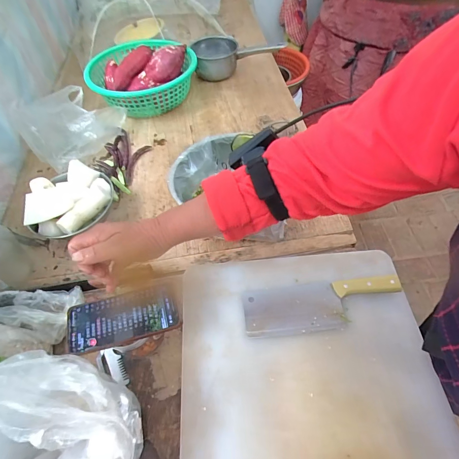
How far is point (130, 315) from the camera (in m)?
0.447
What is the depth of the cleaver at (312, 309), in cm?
52.4
